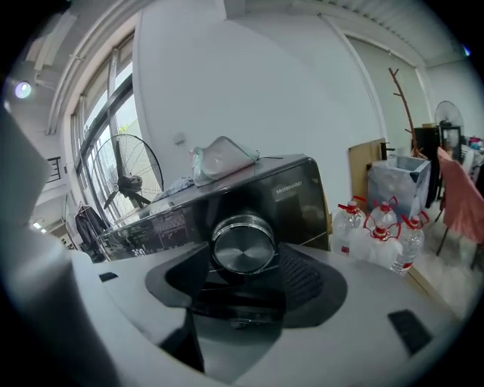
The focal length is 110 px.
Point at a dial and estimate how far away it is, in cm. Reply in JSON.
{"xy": [243, 244], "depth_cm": 8.8}
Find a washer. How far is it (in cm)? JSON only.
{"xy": [290, 198], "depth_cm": 9.8}
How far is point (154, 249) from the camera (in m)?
0.104
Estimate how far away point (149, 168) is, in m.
0.935
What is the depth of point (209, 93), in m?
0.776
